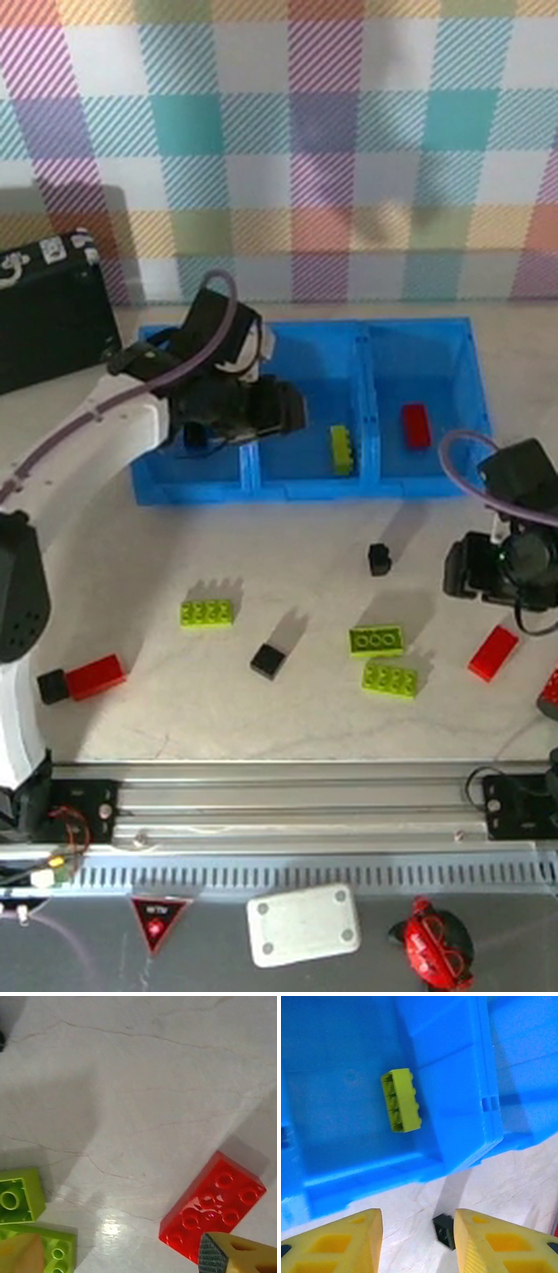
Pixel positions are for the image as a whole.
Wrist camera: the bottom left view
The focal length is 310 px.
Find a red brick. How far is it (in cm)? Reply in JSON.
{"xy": [213, 1205], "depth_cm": 17.5}
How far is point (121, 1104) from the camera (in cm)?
19.4
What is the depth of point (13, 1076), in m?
0.204
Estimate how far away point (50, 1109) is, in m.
0.204
